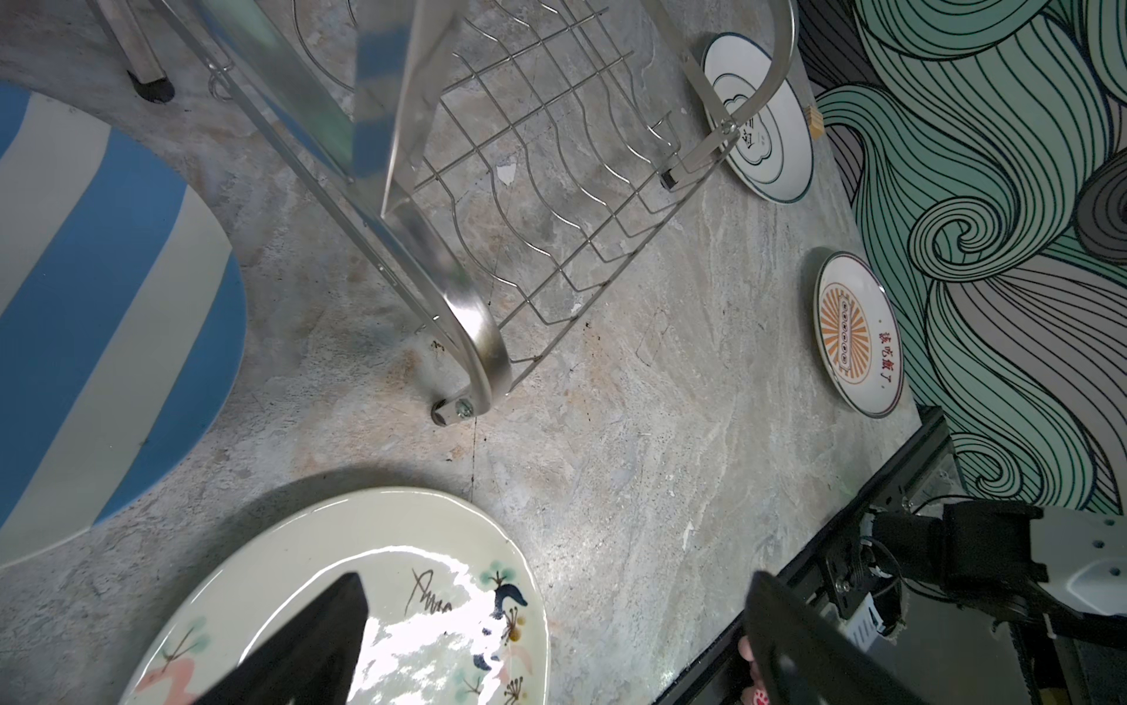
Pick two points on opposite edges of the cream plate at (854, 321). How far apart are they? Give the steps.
Real size ≈ 20.2 cm
Opposite edges: (844, 252), (871, 416)
Size in the image = √((871 − 844)² + (416 − 252)²) = 166 px
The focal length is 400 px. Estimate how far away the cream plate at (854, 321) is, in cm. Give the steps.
Depth = focal length × real size ÷ size in the image = 400 × 20.2 ÷ 166 = 48.7 cm
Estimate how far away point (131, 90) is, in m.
0.21
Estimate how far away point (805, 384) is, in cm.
45.8
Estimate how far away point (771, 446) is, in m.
0.41
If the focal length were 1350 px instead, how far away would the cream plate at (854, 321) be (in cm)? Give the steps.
Depth = focal length × real size ÷ size in the image = 1350 × 20.2 ÷ 166 = 164.3 cm
